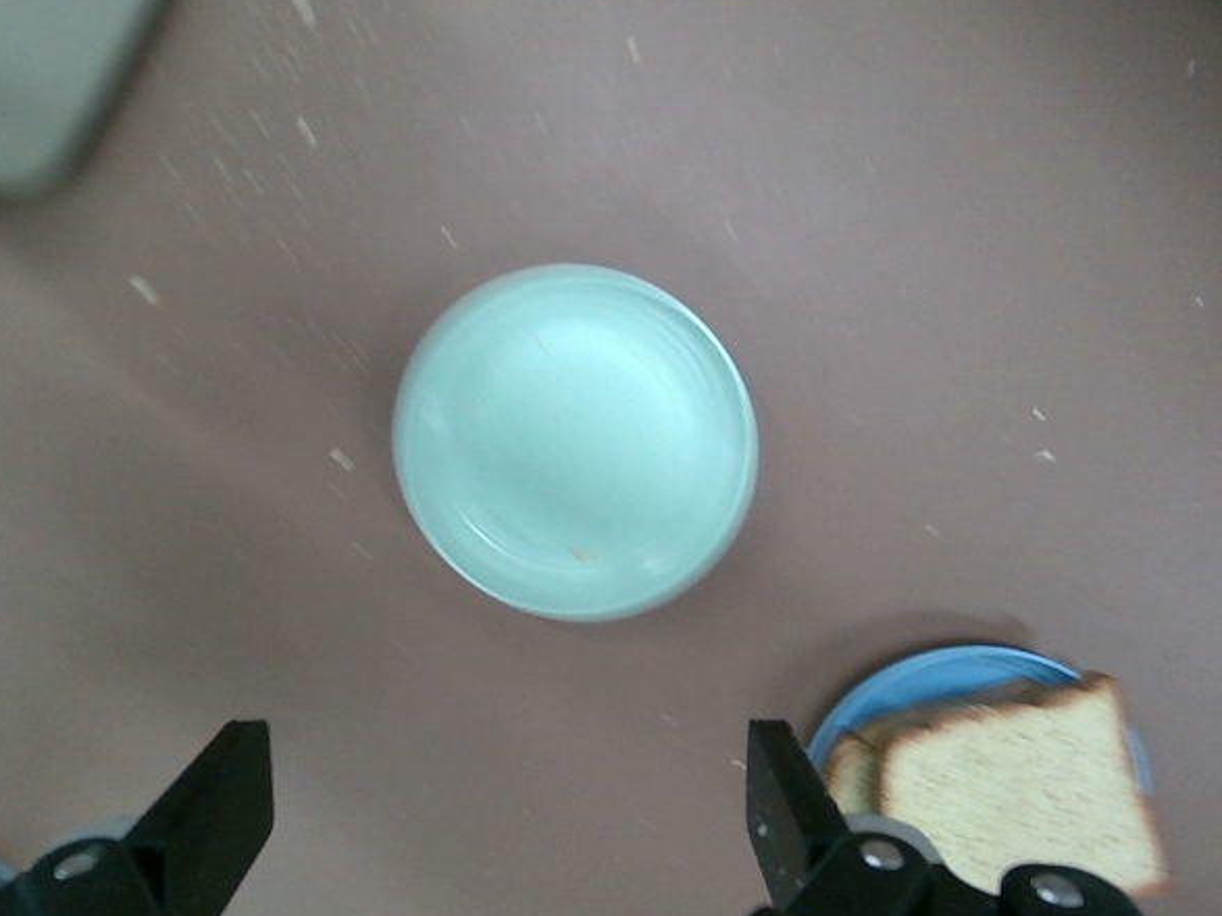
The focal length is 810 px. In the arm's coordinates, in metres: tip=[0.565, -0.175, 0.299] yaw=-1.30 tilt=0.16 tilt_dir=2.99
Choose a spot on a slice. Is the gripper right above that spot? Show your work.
Slice: pixel (1025, 781)
Where the gripper would land: (579, 414)
Gap right in the picture ≈ 0.253 m
Gap up in the picture ≈ -0.208 m
Picture right, in the arm's axes = (cos(yaw), sin(yaw)) = (cos(-1.30), sin(-1.30)) = (0.267, -0.964)
Picture up, in the arm's axes = (-sin(yaw), cos(yaw)) = (0.964, 0.267)
Move = gap right · picture right + gap up · picture up = 0.253 · (0.267, -0.964) + (-0.208) · (0.964, 0.267) = (-0.133, -0.299) m
Goal = tip + move = (0.565, -0.175) + (-0.133, -0.299) = (0.432, -0.474) m
Distance to move = √((-0.133)² + (-0.299)²) = 0.327 m
Lined up (within 0.02 m)? 0.327 ≥ 0.02, so no
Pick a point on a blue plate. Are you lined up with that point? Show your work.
Blue plate: pixel (577, 444)
Where the gripper would land: (579, 414)
Gap right in the picture ≈ -0.002 m
Gap up in the picture ≈ -0.018 m
Picture right, in the arm's axes = (cos(yaw), sin(yaw)) = (cos(-1.30), sin(-1.30)) = (0.267, -0.964)
Picture up, in the arm's axes = (-sin(yaw), cos(yaw)) = (0.964, 0.267)
Move = gap right · picture right + gap up · picture up = -0.002 · (0.267, -0.964) + (-0.018) · (0.964, 0.267) = (-0.018, -0.003) m
Goal = tip + move = (0.565, -0.175) + (-0.018, -0.003) = (0.547, -0.178) m
Distance to move = √((-0.018)² + (-0.003)²) = 0.018 m
Lined up (within 0.02 m)? 0.018 < 0.02, so yes
